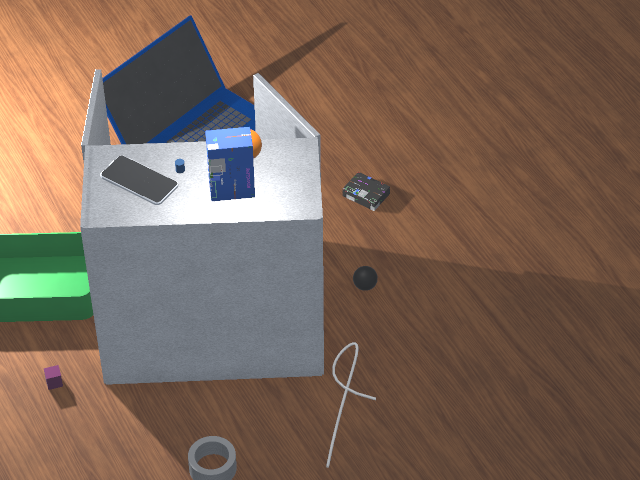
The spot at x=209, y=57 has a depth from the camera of 4.80m.
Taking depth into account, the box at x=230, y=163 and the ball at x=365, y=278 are 0.68m apart.
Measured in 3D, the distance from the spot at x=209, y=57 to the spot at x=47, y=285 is 0.81m.
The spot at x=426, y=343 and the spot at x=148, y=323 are 0.67m apart.
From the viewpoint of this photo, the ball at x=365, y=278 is 4.32m away.
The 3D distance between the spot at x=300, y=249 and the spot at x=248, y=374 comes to 0.44m.
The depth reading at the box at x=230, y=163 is 3.76m.
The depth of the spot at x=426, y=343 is 4.25m.
